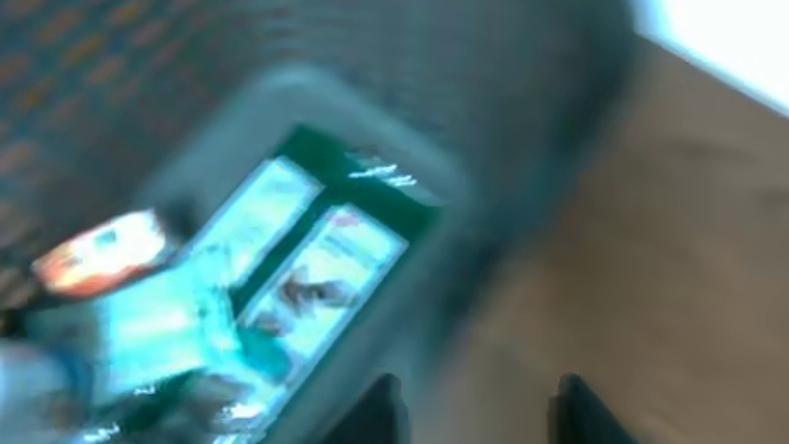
**What do the fingertips have to move, sideways, up/down and forward/back, to reach the basket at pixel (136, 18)?
Options: right: 8 inches, up: 1 inch, forward: 11 inches | left: 8 inches, up: 1 inch, forward: 11 inches | right: 8 inches, down: 1 inch, forward: 11 inches | left: 8 inches, down: 1 inch, forward: 11 inches**
left: 8 inches, up: 1 inch, forward: 11 inches

